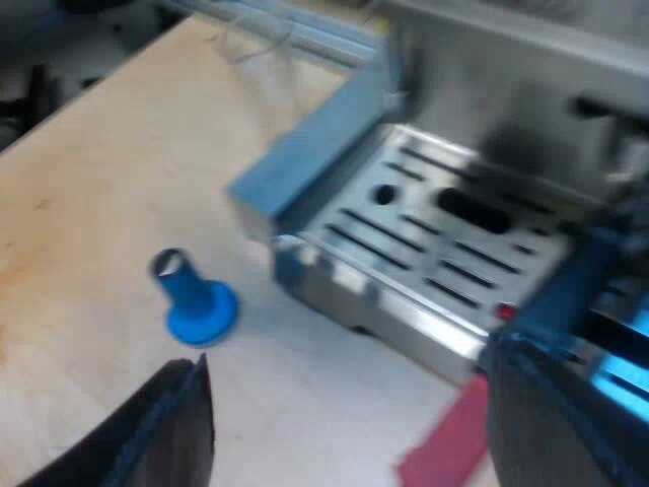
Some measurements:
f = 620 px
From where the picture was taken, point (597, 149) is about 0.346 m away.
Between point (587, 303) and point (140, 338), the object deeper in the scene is point (140, 338).
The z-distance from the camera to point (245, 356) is 0.422 m.
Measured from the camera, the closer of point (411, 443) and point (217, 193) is point (411, 443).
